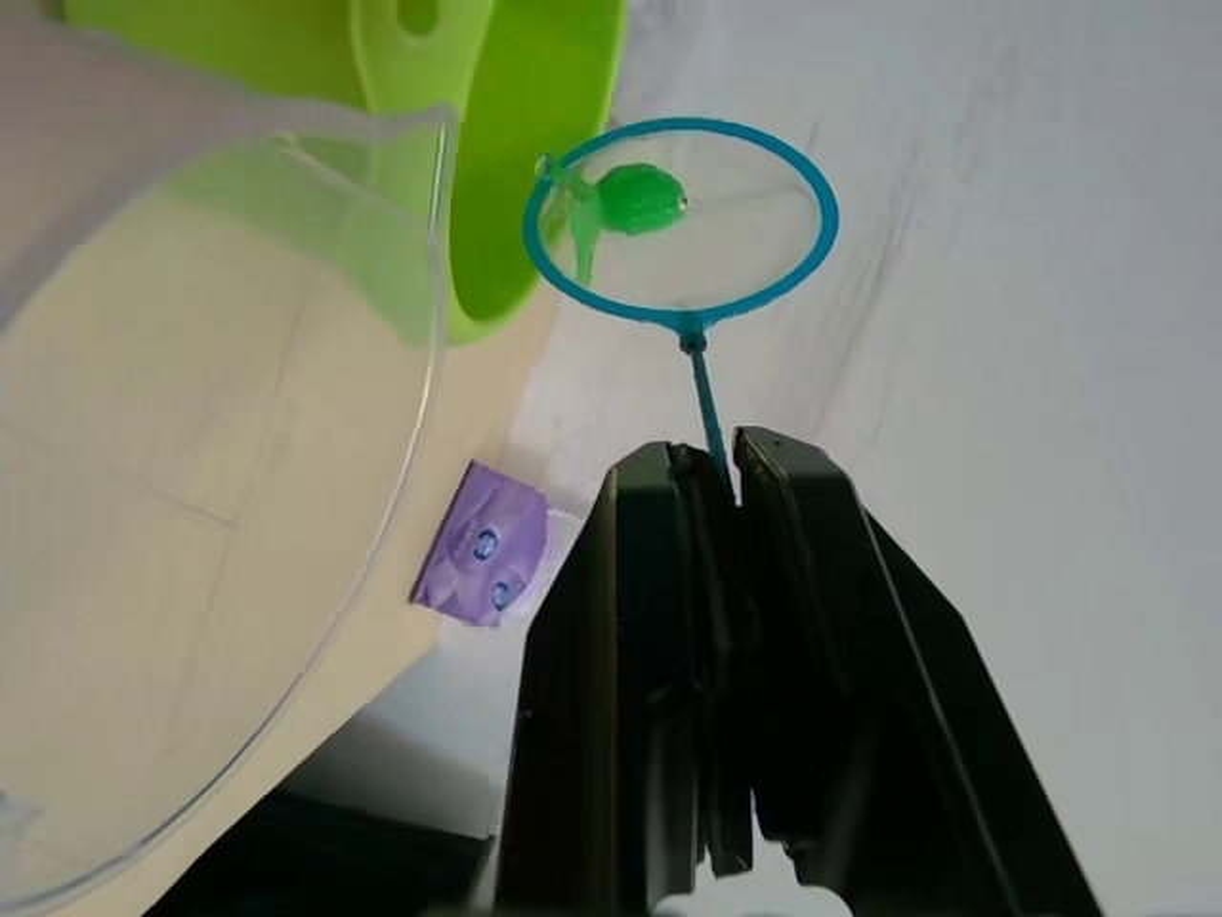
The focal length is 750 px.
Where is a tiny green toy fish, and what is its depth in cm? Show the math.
Position in the image: (638, 199)
Edge pixels: (570, 222), (683, 193)
Apparent size = sqrt((683 - 570)^2 + (222 - 193)^2) = 117 px
Physical size: about 2.9 cm
Depth = focal length * physical size / apparent size = 750 * 2.9 / 117 = 18.6 cm
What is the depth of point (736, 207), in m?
0.192
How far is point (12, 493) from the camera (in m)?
0.161
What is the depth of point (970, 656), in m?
0.063
